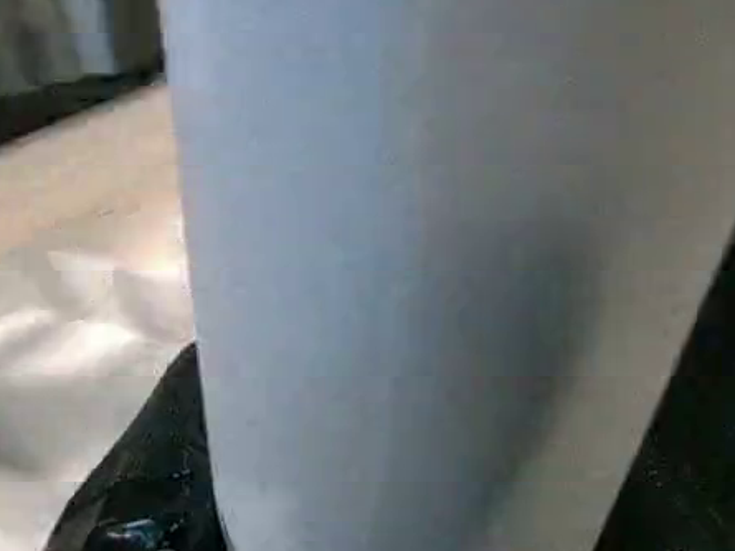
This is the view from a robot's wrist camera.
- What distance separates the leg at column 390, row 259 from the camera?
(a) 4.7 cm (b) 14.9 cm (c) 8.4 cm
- a
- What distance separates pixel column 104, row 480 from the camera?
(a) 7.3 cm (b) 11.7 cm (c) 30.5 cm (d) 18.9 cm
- a
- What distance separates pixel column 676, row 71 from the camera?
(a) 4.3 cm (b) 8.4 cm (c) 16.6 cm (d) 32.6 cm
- a
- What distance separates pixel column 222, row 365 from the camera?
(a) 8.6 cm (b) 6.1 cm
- b
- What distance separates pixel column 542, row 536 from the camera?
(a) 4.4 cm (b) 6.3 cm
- b
